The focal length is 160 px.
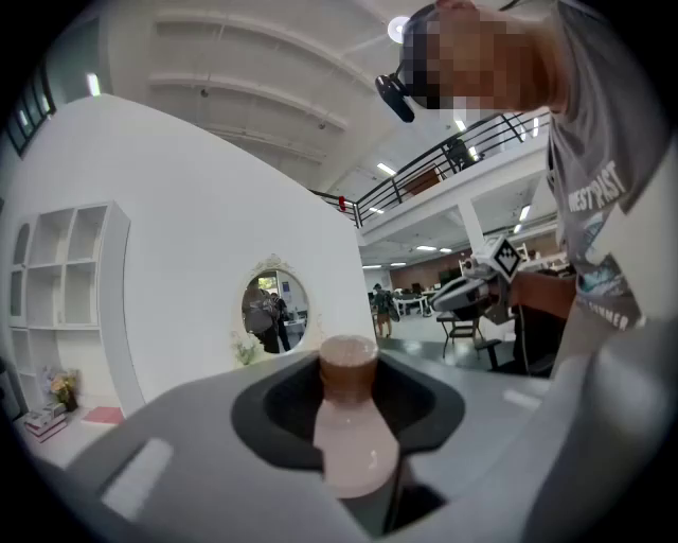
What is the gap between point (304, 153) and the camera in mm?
4905

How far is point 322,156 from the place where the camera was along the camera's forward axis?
547.1 centimetres

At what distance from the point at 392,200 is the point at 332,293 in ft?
10.554

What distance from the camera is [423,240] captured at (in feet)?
16.440

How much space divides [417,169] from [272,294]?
12.811 feet

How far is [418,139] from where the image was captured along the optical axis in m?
4.227

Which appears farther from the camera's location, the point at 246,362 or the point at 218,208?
the point at 218,208

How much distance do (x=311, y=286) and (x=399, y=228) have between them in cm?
296.6

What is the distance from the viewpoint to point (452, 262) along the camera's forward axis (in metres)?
6.557

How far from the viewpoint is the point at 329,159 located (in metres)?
5.513

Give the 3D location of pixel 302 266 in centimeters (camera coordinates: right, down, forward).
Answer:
(-30.2, -2.7, 124.3)

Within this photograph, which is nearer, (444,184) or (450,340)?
(444,184)

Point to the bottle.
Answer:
[354, 435]

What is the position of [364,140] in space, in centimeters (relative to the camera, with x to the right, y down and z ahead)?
(79.3, -424.2, 435.9)

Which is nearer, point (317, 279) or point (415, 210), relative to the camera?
point (317, 279)

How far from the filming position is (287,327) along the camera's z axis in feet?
3.523

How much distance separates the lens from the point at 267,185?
48.48 inches

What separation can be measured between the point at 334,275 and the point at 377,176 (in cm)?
635.2
